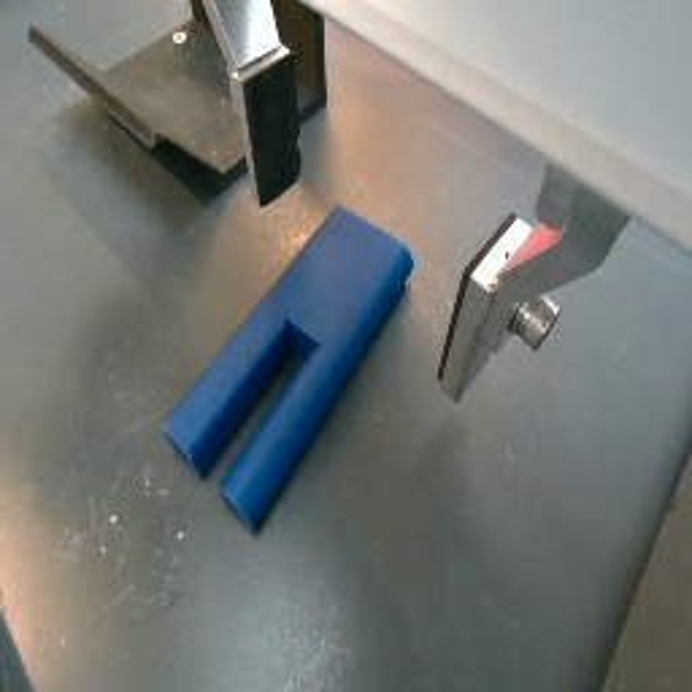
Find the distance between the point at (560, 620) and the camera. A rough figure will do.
about 5 in
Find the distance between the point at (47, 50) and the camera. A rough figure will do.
about 8 in
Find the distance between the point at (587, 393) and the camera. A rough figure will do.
about 6 in
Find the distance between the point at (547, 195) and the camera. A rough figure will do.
about 3 in
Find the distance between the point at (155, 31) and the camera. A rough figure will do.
about 12 in
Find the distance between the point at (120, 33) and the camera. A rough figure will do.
about 12 in
